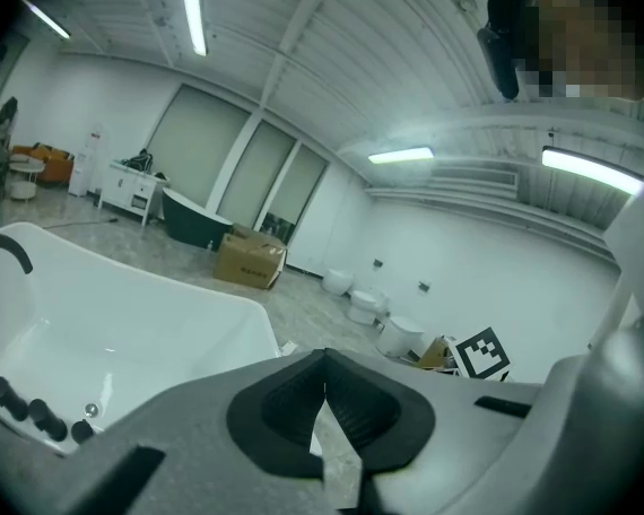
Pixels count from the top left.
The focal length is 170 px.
Distance of the surface at (336, 182) from the lens? Round it. -> The depth is 377 cm.
How far is the surface at (212, 173) located from the surface at (212, 263)? Round it. -> Around 182 cm.
Report the point-to-point distance between the surface at (336, 182) and the surface at (179, 329). Round it. -> Somewhere around 388 cm.
quick q: the surface at (382, 113) under 90 cm from the cam? Reply YES or NO. -> NO
